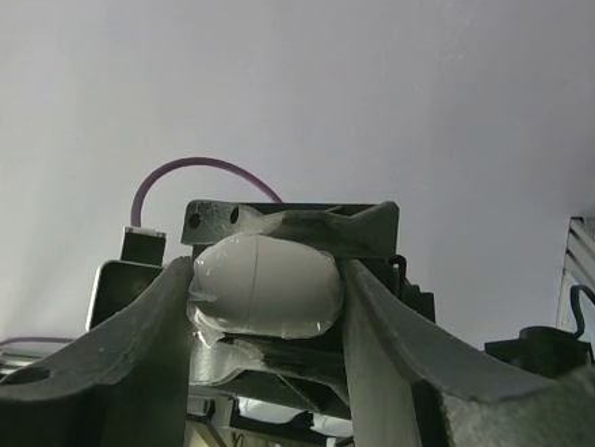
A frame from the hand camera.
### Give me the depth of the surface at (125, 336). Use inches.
3.5

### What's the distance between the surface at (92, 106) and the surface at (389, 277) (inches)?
26.3

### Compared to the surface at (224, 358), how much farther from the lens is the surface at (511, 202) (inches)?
20.4

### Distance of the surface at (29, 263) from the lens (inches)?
34.3

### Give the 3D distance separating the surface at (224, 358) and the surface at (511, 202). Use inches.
23.9

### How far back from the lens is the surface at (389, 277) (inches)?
8.3

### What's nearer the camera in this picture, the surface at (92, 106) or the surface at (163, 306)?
surface at (163, 306)

